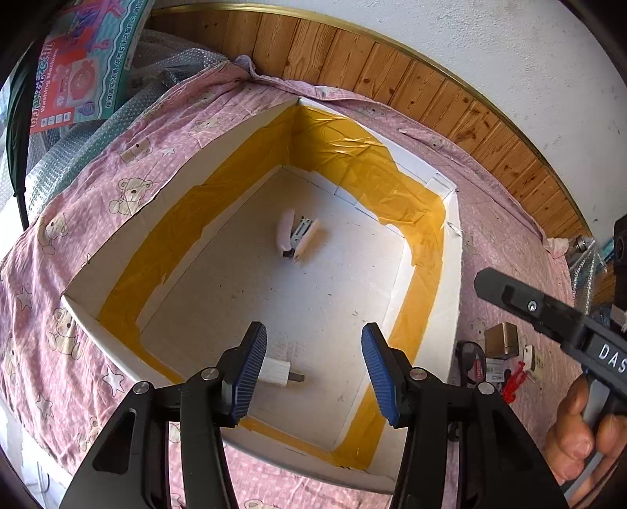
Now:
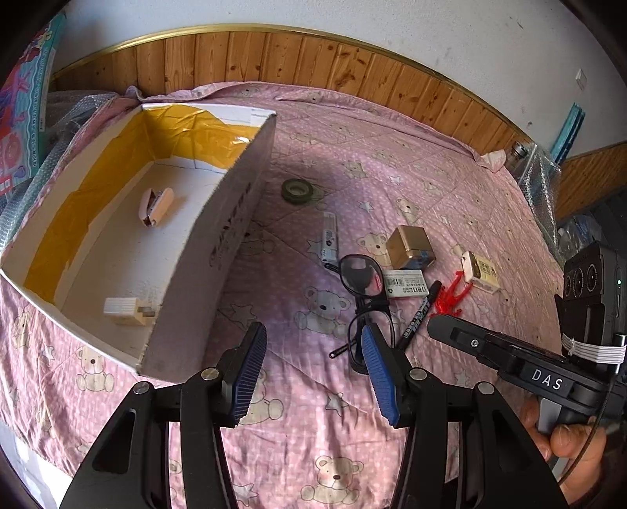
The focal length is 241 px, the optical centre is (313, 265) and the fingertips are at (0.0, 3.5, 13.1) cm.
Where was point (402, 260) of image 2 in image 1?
[498, 352]
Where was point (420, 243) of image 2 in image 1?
[513, 340]
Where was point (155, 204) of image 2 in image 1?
[302, 235]
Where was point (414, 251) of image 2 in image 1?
[510, 348]
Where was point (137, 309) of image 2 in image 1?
[288, 375]
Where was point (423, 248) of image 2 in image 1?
[514, 345]
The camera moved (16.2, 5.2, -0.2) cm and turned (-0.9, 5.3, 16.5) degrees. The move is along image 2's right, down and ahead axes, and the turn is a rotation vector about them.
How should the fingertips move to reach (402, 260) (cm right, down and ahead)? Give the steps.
Same point in image 1: (498, 352)
Lens distortion: too large to triangulate
Depth ≈ 29.0 cm
Right of the camera ≈ 11.3 cm
Down from the camera ≈ -0.7 cm
Offset = (right, down, depth) − fingertips = (11.3, -0.7, 29.0) − (0.0, 3.5, 13.1) = (11.3, -4.2, 15.9) cm
Would closing now pinch that exact spot? no
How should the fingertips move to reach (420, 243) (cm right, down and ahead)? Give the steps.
Same point in image 1: (513, 340)
Lens distortion: too large to triangulate
Depth ≈ 28.9 cm
Right of the camera ≈ 13.9 cm
Down from the camera ≈ -2.8 cm
Offset = (right, down, depth) − fingertips = (13.9, -2.8, 28.9) − (0.0, 3.5, 13.1) = (13.9, -6.3, 15.8) cm
Would closing now pinch that exact spot? no
